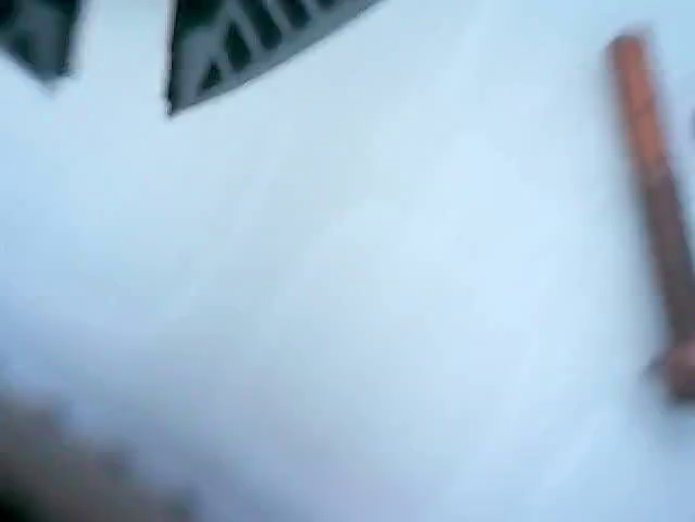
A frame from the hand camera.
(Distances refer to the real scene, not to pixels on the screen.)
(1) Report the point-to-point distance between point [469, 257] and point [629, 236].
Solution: around 7.9 cm
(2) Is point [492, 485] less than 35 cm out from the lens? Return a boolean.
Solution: true
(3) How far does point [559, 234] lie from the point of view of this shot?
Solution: around 24.2 cm
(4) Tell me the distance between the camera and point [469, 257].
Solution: around 24.0 cm
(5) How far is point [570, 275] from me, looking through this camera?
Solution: around 24.0 cm
